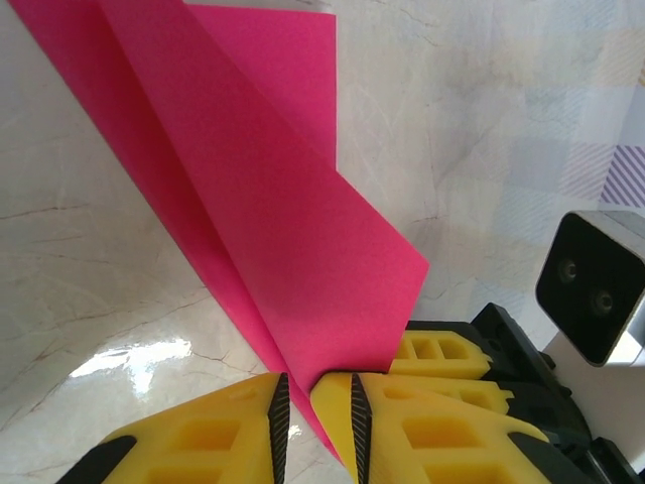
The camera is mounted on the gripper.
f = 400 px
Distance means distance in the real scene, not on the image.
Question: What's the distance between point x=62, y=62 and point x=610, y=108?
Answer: 54.3 centimeters.

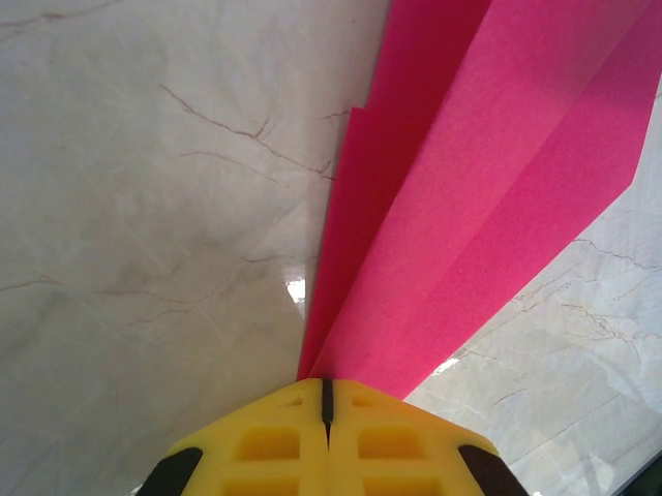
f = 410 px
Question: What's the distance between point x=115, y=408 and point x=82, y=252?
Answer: 2.9 centimeters.

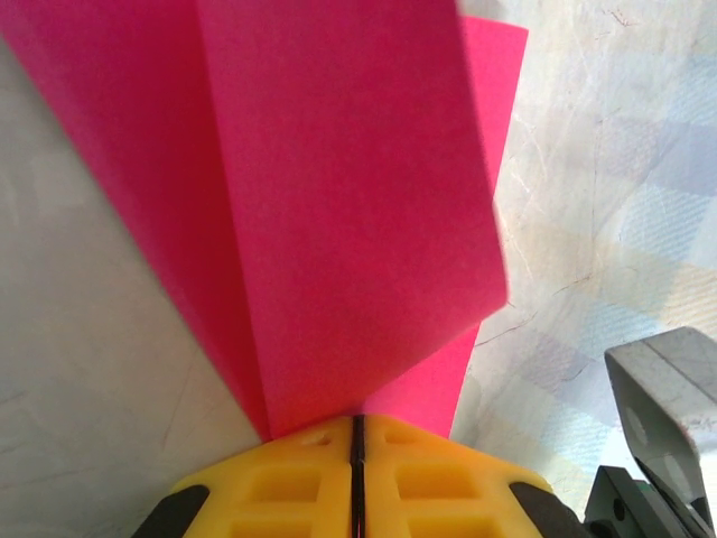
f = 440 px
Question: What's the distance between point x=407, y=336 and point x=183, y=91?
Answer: 5.8 centimeters.

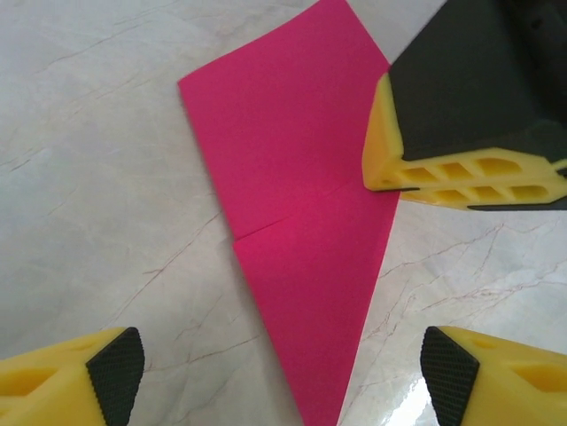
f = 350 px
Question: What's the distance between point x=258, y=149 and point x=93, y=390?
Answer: 13.2 centimeters.

